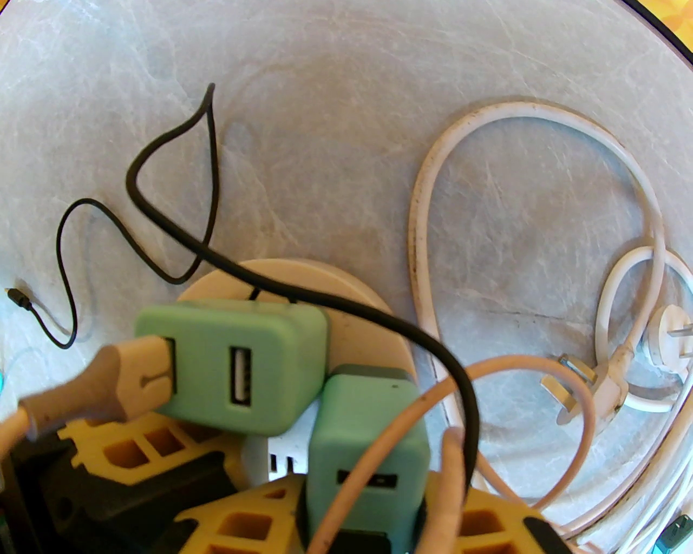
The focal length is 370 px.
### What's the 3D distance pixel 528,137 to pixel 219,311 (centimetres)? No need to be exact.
Around 14cm.

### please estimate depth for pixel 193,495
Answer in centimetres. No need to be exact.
Around 7cm.

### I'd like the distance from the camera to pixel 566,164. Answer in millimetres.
Around 136mm.

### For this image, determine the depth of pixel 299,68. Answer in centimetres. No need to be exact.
Around 13cm.

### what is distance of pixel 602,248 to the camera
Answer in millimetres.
Around 140mm.

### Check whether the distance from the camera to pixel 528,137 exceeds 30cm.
No.

